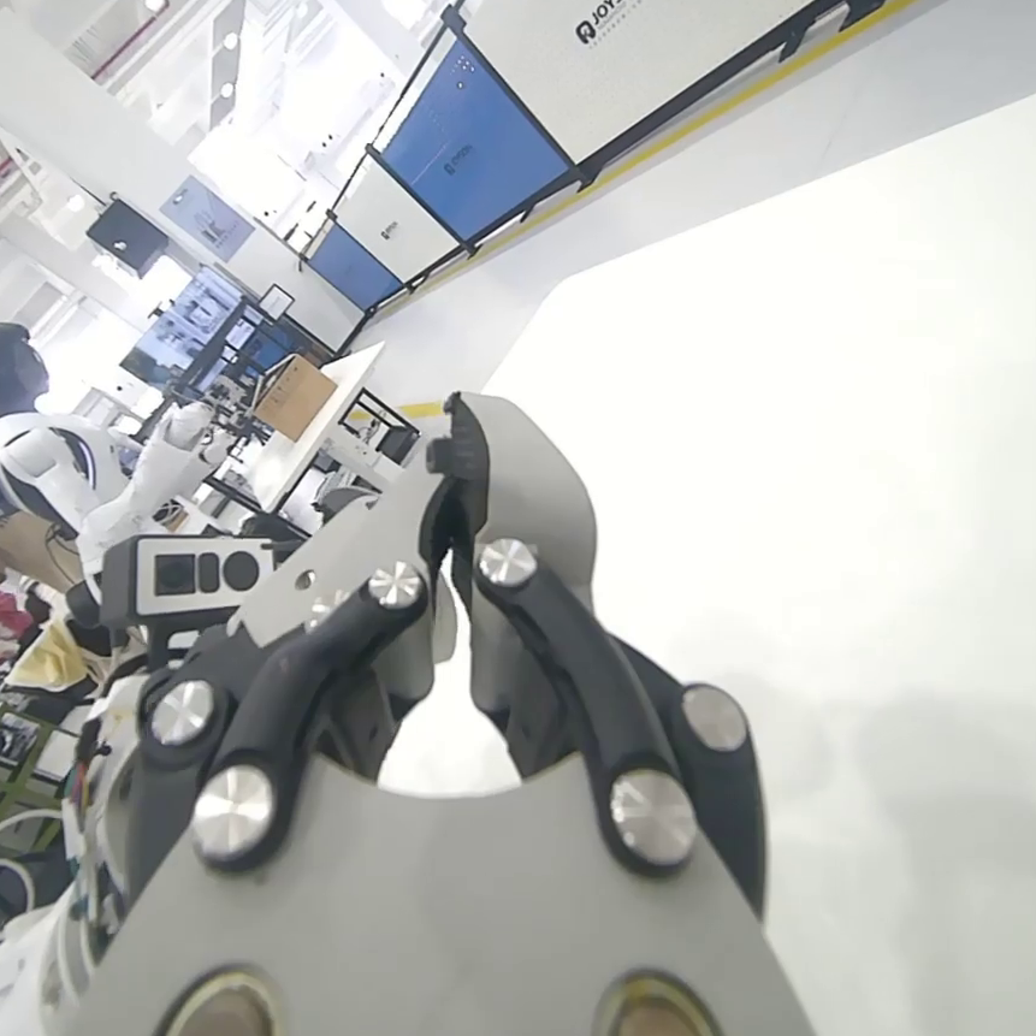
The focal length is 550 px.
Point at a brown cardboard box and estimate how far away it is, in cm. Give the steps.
Position in the image: (296, 390)
Opposite edges: (273, 427), (313, 366)
Span in the image = sqrt((313 - 273)^2 + (427 - 366)^2) = 73 px
Actual span ≈ 23.2 cm
Depth = focal length * actual span / span in the image = 550 * 23.2 / 73 = 174.8 cm
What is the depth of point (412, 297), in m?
4.619
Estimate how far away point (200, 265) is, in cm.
467.5
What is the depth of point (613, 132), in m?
2.631
